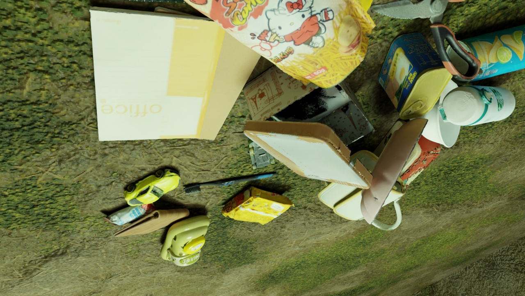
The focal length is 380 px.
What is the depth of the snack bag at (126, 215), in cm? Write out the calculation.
Edges: (107, 221), (152, 203)
Actual span ≈ 9.2 cm
Apparent span = √((152 − 107)² + (221 − 203)²) = 48 px
Distance = focal length × actual span / apparent span = 380 × 9.2 / 48 = 72.8 cm
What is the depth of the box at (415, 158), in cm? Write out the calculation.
Edges: (388, 131), (426, 168)
Actual span ≈ 10.9 cm
Apparent span = √((426 − 388)² + (168 − 131)²) = 53 px
Distance = focal length × actual span / apparent span = 380 × 10.9 / 53 = 78.2 cm
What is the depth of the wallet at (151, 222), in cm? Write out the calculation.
Edges: (115, 236), (185, 208)
Actual span ≈ 14.8 cm
Apparent span = √((185 − 115)² + (236 − 208)²) = 75 px
Distance = focal length × actual span / apparent span = 380 × 14.8 / 75 = 75.0 cm
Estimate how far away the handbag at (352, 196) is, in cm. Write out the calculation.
Edges: (334, 183), (388, 230)
Actual span ≈ 14.9 cm
Apparent span = √((388 − 334)² + (230 − 183)²) = 72 px
Distance = focal length × actual span / apparent span = 380 × 14.9 / 72 = 78.6 cm
